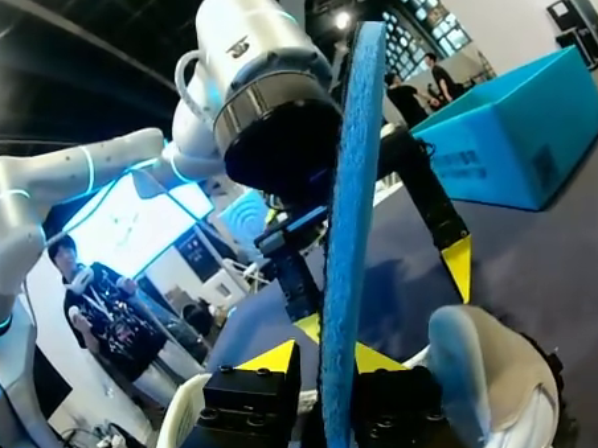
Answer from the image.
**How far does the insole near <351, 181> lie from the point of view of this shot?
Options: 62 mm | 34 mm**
62 mm

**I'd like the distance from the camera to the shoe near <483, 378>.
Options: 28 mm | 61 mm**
61 mm

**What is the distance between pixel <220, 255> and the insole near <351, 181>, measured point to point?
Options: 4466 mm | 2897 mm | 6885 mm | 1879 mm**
4466 mm

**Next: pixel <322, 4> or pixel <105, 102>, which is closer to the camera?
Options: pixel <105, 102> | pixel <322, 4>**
pixel <105, 102>

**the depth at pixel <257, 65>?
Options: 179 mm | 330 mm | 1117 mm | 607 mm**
179 mm

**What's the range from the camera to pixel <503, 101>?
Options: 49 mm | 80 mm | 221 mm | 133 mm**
221 mm

